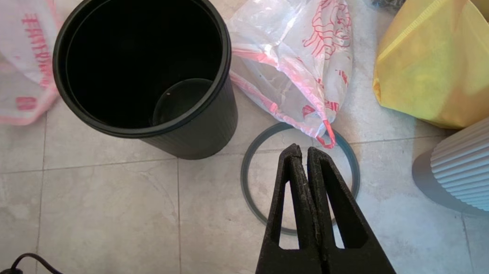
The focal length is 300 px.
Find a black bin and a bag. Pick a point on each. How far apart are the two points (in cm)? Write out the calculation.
Black bin: at (142, 48), depth ≈ 56.5 cm
Bag: at (290, 32), depth ≈ 62.9 cm
Offset in the image plane ≈ 28.5 cm
Depth offset = 62.9 - 56.5 = 6.4 cm
Distance = √(offset in the image plane² + depth offset²) = √(28.5² + 6.4²) = 29.2 cm
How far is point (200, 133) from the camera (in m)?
0.497
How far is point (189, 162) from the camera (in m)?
0.671
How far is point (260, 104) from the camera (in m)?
0.666
